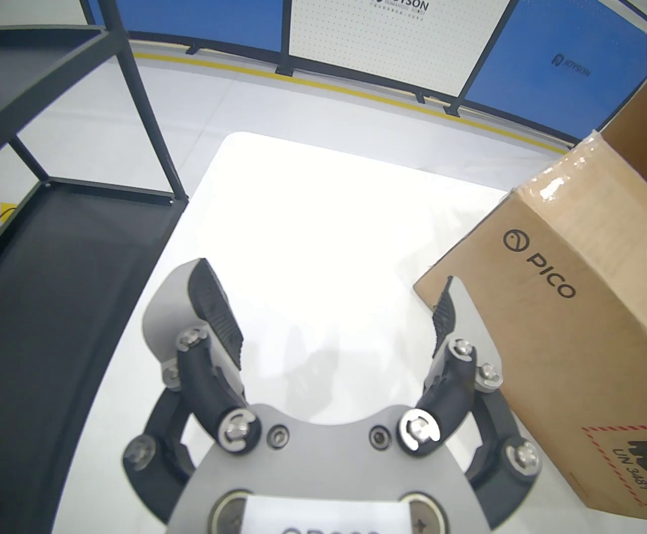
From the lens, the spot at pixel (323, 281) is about 294 millimeters away.
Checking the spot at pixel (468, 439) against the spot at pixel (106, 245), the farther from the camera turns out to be the spot at pixel (106, 245).
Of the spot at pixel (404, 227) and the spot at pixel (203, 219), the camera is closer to the spot at pixel (203, 219).
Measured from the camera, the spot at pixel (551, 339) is 188 millimeters away.
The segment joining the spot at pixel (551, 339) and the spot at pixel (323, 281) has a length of 220 millimeters.
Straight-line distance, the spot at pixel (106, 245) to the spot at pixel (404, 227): 626 millimeters.
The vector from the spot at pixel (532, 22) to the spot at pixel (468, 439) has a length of 2620 millimeters.
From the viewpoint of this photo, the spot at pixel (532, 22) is 1461 millimeters away.
